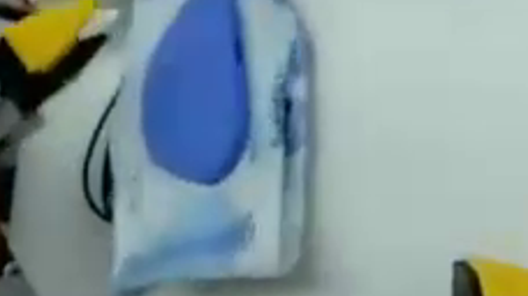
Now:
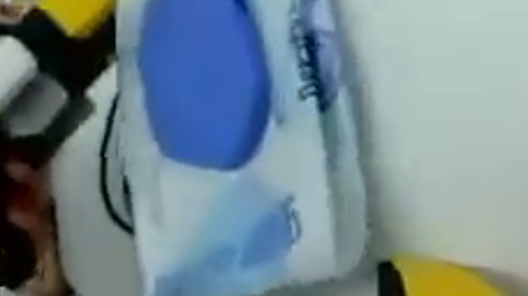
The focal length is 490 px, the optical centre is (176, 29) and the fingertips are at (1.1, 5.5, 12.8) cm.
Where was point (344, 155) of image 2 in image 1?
[295, 192]
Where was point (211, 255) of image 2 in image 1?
[176, 246]
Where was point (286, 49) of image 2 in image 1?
[267, 104]
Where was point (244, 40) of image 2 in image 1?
[235, 86]
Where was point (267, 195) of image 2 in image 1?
[231, 209]
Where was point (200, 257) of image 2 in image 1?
[166, 246]
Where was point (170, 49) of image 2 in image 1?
[173, 76]
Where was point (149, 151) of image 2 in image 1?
[137, 153]
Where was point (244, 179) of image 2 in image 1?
[214, 193]
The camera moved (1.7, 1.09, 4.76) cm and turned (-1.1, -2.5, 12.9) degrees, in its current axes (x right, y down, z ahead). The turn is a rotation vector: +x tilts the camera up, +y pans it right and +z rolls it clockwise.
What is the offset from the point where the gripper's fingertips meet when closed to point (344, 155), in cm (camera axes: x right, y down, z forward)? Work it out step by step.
Match in image 1: (295, 192)
Lens distortion: too large to triangulate
Depth by eye ≈ 12.1 cm
Right of the camera ≈ 4.4 cm
Down from the camera ≈ 3.3 cm
From the fingertips = (right, down, depth) − fingertips = (4.4, 3.3, 12.1) − (1.1, 5.5, 12.8) = (3.3, -2.2, -0.7) cm
Would closing now pinch that exact spot? no
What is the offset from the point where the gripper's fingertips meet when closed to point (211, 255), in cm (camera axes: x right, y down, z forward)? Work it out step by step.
Match in image 1: (176, 246)
Lens distortion: noticeable, but triangulation still works here
Without the rotation = (176, 246) rotated by (1.1, 2.5, -12.9) degrees = (244, 228)
Disparity in x = 244 − 211 = 33 px
Pixels from centre = 244 − 176 = 68 px
Depth = (focal length × move right − pixels from centre × move ahead) / disparity = (490 × 1.7 − 68 × 4.76) / 33 = (833 − 323.68) / 33 = 509.32 / 33 = 15.4 cm
Right of the camera ≈ 1.2 cm
Down from the camera ≈ 7.7 cm
From the fingertips = (right, down, depth) − fingertips = (1.2, 7.7, 15.4) − (1.1, 5.5, 12.8) = (0.1, 2.2, 2.6) cm
Would closing now pinch that exact spot? no
